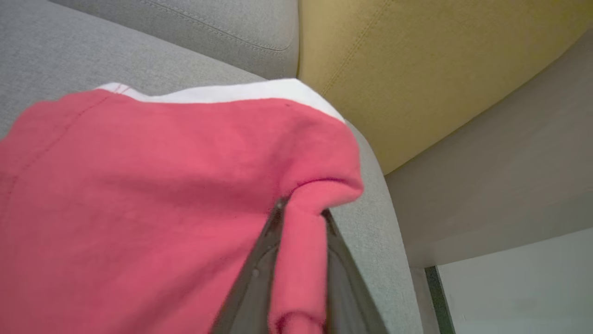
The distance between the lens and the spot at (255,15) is 380 mm.
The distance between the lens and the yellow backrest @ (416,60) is 313 mm.
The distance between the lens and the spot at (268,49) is 380 mm.
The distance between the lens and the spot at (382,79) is 341 mm.
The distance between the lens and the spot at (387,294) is 210 mm.
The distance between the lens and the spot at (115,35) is 207 mm.
